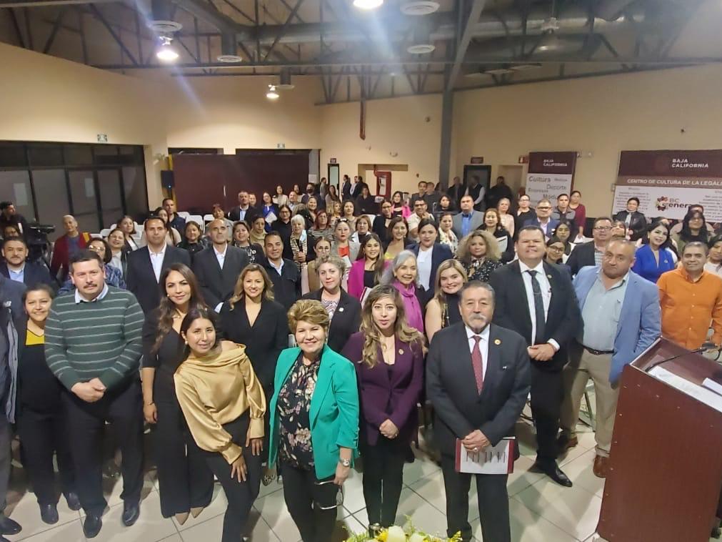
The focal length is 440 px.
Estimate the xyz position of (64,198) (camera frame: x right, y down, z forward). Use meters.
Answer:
(-6.14, -1.50, 8.46)

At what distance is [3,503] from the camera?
8.39 feet

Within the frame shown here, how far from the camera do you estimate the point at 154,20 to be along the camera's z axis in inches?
231

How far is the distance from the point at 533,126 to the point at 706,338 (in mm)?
8785

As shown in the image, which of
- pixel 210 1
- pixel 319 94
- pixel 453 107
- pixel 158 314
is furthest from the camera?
pixel 319 94

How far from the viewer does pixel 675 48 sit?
940cm

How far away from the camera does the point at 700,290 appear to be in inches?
140

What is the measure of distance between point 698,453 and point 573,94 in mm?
10192

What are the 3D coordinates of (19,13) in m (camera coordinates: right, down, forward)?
(-6.34, -4.76, 7.48)

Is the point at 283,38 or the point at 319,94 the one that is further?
the point at 319,94

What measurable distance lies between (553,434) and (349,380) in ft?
6.47

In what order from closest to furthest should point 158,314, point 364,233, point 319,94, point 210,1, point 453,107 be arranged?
point 158,314 → point 364,233 → point 210,1 → point 453,107 → point 319,94

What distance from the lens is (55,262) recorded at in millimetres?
4736

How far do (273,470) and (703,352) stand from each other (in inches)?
133

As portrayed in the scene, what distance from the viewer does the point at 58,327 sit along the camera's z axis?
7.66 ft

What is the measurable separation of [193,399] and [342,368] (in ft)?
2.69

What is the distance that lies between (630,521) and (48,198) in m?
9.84

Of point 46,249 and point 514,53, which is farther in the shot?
point 514,53

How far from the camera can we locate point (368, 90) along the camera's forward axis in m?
14.4

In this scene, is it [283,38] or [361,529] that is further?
[283,38]

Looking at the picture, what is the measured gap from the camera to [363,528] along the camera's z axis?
284cm

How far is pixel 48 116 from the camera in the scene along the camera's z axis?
7.42 meters

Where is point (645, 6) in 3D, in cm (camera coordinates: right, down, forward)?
(464, -438, 800)
